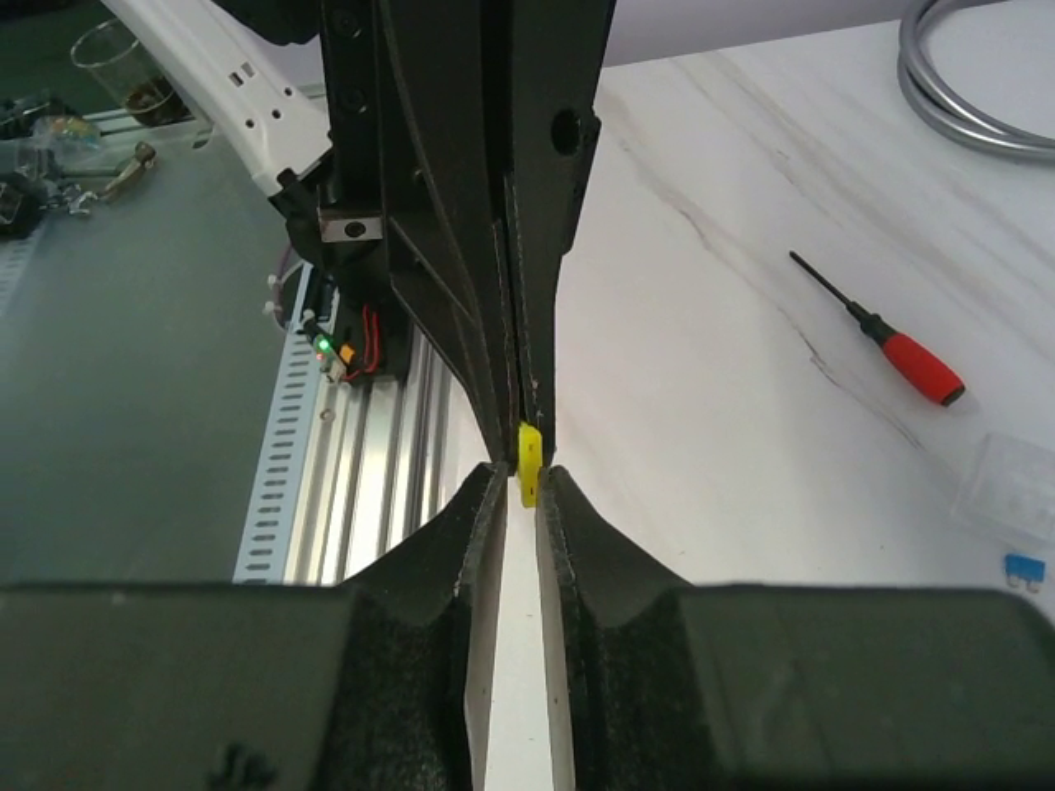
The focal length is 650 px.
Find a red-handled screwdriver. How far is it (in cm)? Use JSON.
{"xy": [928, 374], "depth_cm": 42.9}
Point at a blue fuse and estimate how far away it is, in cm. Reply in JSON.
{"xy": [1024, 569], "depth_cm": 37.9}
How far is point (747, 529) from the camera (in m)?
0.422
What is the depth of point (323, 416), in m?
0.529
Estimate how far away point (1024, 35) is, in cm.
58.8
